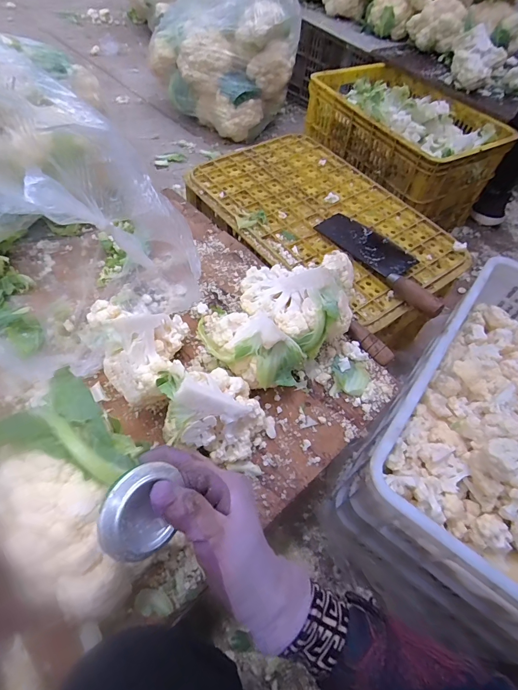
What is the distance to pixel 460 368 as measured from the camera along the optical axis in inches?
22.91

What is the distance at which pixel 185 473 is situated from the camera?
280mm

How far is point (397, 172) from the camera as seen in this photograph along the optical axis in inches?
40.77

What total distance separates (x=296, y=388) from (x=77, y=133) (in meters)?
0.397

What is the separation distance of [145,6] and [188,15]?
880mm

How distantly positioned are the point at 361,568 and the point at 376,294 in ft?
1.492

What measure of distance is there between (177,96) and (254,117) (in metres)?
0.317

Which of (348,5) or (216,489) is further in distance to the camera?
(348,5)

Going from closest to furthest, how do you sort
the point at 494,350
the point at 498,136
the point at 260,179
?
the point at 494,350 → the point at 260,179 → the point at 498,136

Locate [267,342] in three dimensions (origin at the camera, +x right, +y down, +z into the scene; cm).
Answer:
(1.0, -0.3, 42.4)

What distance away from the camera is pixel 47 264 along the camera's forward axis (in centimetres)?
58.5

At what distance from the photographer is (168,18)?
1358 millimetres

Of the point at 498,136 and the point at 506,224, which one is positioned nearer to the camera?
the point at 498,136

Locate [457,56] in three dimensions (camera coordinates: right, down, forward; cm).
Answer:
(67.6, -98.1, 128.3)

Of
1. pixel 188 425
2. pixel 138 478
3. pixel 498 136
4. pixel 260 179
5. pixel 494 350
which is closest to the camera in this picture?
pixel 138 478

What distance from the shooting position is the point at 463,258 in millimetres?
705

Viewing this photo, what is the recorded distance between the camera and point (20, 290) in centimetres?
55.1

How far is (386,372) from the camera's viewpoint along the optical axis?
1.772 ft

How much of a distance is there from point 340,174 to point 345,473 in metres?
0.637

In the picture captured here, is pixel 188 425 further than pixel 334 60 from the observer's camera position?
No

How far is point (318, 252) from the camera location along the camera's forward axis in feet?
2.214

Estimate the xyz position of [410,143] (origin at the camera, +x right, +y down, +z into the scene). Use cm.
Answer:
(38.3, -51.1, 95.6)

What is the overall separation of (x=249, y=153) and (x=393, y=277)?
45.6cm
